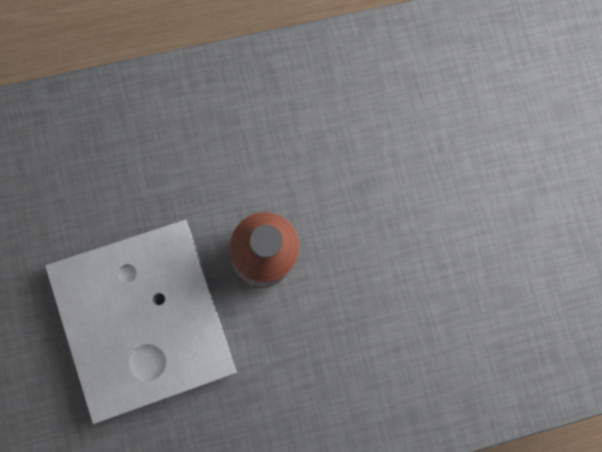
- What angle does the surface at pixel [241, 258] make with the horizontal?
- approx. 54°
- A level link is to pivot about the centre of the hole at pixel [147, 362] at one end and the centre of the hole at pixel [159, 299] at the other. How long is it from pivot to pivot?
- approx. 0.067 metres
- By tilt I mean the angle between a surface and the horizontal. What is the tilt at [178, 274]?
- approx. 0°
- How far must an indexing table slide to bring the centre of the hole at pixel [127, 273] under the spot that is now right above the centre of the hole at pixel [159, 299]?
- approx. 0.044 metres
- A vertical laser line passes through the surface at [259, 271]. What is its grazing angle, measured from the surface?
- approx. 36°
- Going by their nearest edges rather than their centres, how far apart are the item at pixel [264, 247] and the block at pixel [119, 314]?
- approx. 0.033 metres
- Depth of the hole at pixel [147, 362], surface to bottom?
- approx. 0.009 metres
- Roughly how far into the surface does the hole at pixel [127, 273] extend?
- approx. 0.012 metres
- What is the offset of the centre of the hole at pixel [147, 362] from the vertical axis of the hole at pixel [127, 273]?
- approx. 0.097 metres
